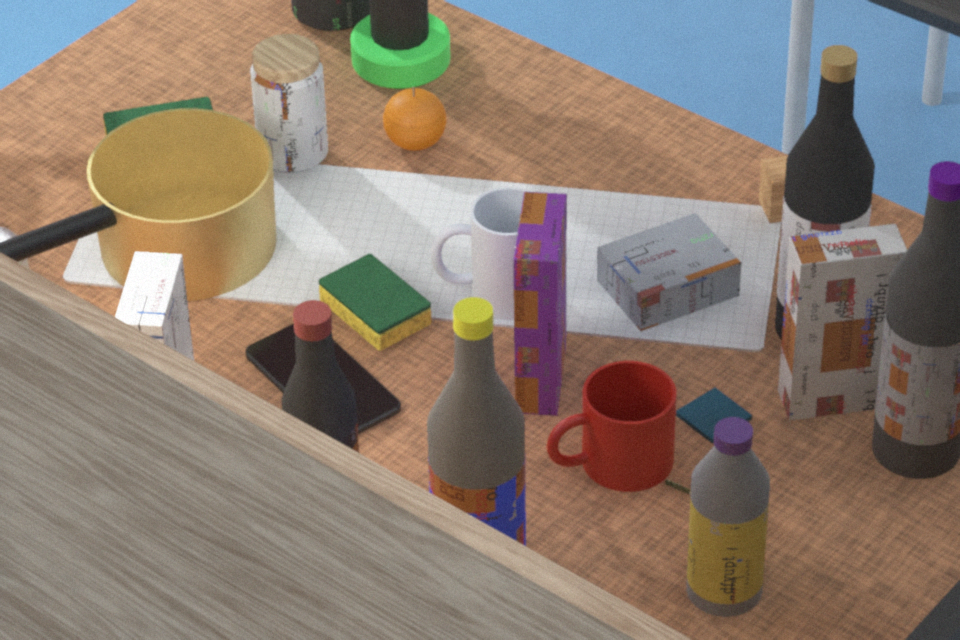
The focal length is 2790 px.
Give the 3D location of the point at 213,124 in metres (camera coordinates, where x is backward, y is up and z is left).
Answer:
(-2.624, 0.184, 0.251)

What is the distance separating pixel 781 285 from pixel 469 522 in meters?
0.856

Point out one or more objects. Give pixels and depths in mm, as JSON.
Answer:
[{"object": "pot", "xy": [175, 185], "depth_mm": 2672}, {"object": "box", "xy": [540, 302], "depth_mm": 2353}]

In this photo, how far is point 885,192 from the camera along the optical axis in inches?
149.97

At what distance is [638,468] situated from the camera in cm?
234.8

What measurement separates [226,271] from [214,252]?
2.9 centimetres

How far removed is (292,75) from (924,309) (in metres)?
0.686

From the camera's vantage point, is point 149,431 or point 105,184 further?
point 105,184

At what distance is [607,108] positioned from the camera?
9.096 ft

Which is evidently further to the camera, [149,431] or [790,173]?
[790,173]

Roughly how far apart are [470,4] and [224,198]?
155.8 centimetres

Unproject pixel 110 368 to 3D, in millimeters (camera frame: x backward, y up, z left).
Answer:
(-1824, -32, 242)

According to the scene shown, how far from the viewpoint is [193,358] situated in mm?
2408

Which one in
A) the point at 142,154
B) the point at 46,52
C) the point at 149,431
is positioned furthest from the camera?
the point at 46,52

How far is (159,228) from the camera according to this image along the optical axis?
8.199 feet

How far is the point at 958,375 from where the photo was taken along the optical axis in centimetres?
230.2

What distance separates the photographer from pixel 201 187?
2.676 metres

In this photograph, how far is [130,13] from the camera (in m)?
2.910
